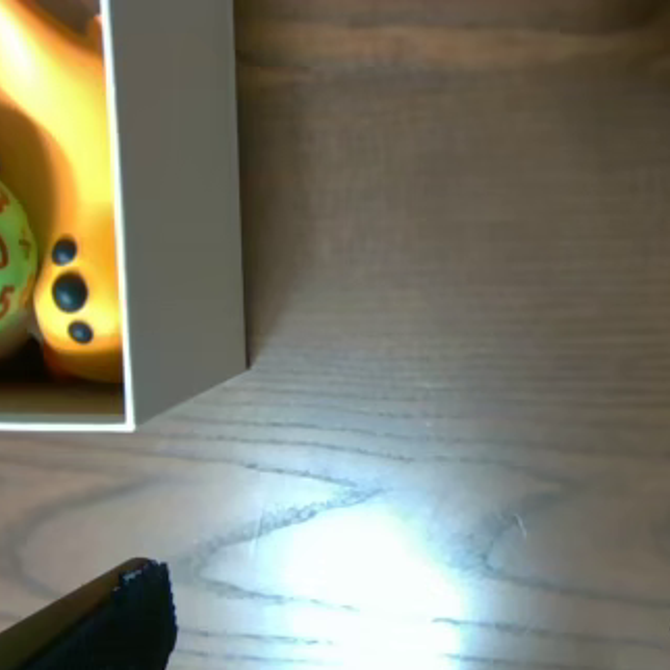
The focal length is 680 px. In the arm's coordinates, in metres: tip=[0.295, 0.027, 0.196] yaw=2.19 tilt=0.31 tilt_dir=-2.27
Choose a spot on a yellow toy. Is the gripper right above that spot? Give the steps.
Yellow toy: at (44, 107)
Where the gripper would land: (460, 388)
Gap right in the picture ≈ -0.143 m
Gap up in the picture ≈ 0.107 m
Picture right, in the arm's axes = (cos(yaw), sin(yaw)) = (cos(2.19), sin(2.19)) = (-0.580, 0.814)
Picture up, in the arm's axes = (-sin(yaw), cos(yaw)) = (-0.814, -0.580)
Move = gap right × picture right + gap up × picture up = -0.143 × (-0.580, 0.814) + 0.107 × (-0.814, -0.580) = (-0.004, -0.178) m
Target = tip + move = (0.295, 0.027) + (-0.004, -0.178) = (0.291, -0.151) m
Distance to move = √((-0.004)² + (-0.178)²) = 0.178 m
Lined up (within 0.02 m)? 0.178 ≥ 0.02, so no
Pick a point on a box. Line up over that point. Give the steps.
Box: at (165, 38)
Where the gripper would land: (460, 388)
Gap right in the picture ≈ -0.097 m
Gap up in the picture ≈ 0.126 m
Picture right, in the arm's axes = (cos(yaw), sin(yaw)) = (cos(2.19), sin(2.19)) = (-0.580, 0.814)
Picture up, in the arm's axes = (-sin(yaw), cos(yaw)) = (-0.814, -0.580)
Move = gap right × picture right + gap up × picture up = -0.097 × (-0.580, 0.814) + 0.126 × (-0.814, -0.580) = (-0.046, -0.152) m
Target = tip + move = (0.295, 0.027) + (-0.046, -0.152) = (0.249, -0.125) m
Distance to move = √((-0.046)² + (-0.152)²) = 0.159 m
Lined up already (within 0.02 m)? 0.159 ≥ 0.02, so no
